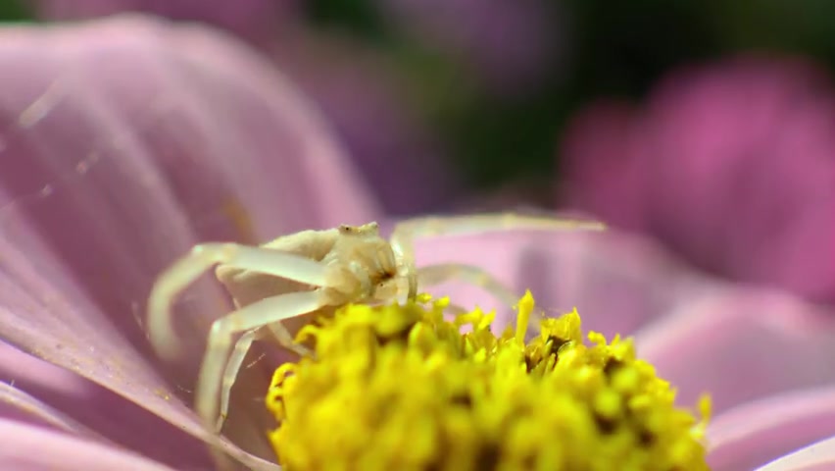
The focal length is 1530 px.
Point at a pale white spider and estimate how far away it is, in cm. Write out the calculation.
Pixel: (313, 284)
Opposite edges: (152, 335), (599, 225)
Size in the image = sqrt((599 - 152)^2 + (335 - 225)^2) = 460 px
Actual size: about 1.6 cm
Depth = focal length * actual size / size in the image = 1530 * 1.6 / 460 = 5.3 cm
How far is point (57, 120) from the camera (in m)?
0.063
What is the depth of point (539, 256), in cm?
7.9
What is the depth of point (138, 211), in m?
0.061
